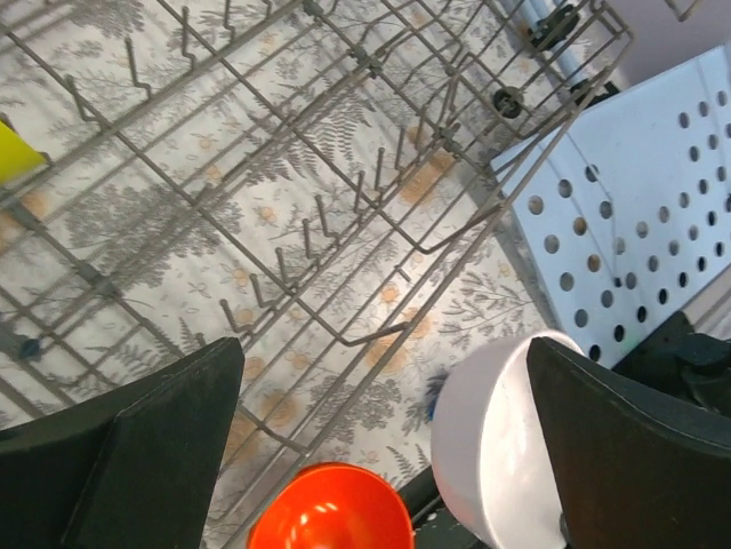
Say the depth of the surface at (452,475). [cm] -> 21.7 cm
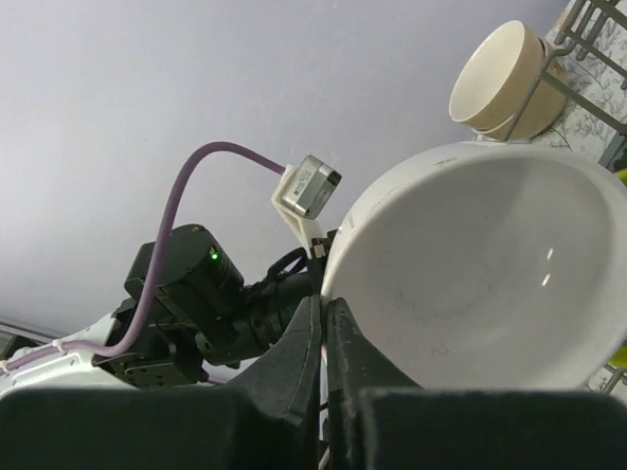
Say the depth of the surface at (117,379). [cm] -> 38.9 cm
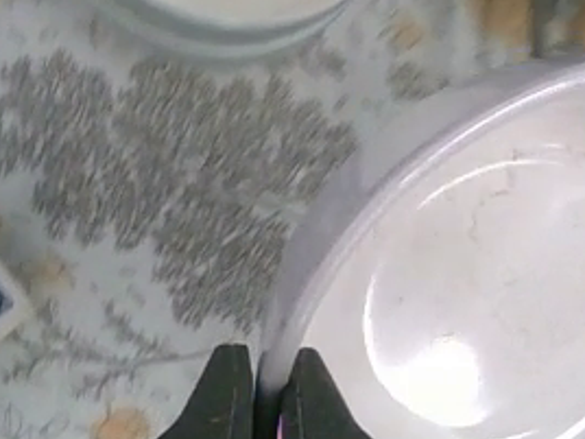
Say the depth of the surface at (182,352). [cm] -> 36.3 cm
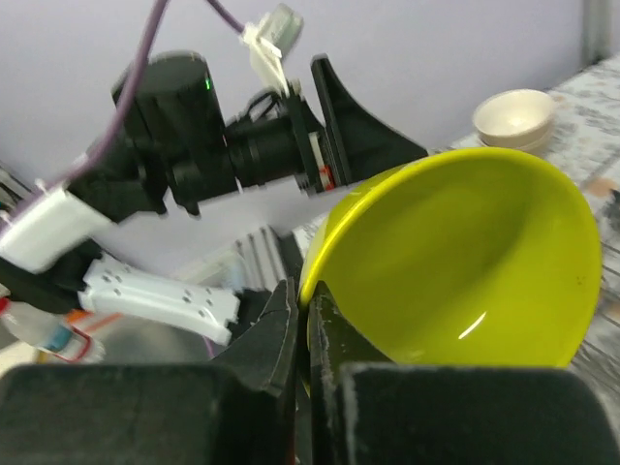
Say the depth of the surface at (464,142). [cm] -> 80.4 cm
